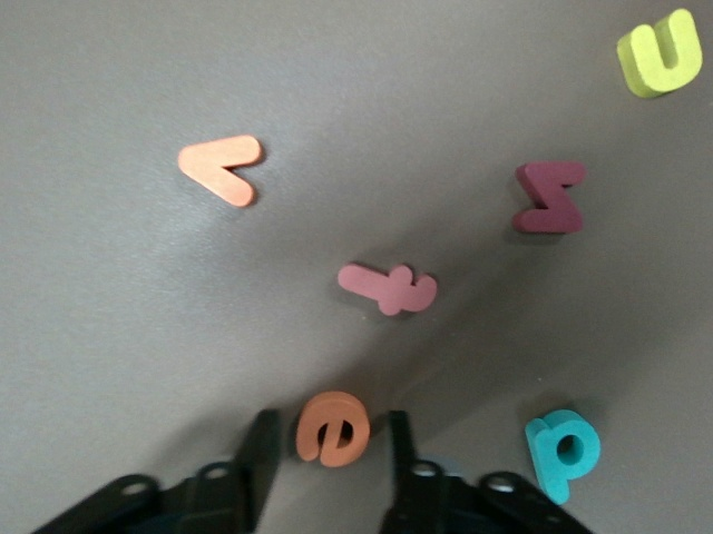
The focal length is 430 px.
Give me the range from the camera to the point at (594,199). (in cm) Somewhere near 15.6 centimetres.
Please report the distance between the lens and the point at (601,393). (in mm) I'd say 165 millimetres.
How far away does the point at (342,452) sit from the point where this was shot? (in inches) Its depth is about 5.9 inches.
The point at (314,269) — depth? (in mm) Approximately 150 millimetres.
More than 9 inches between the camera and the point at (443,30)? no
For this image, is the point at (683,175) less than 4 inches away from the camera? no
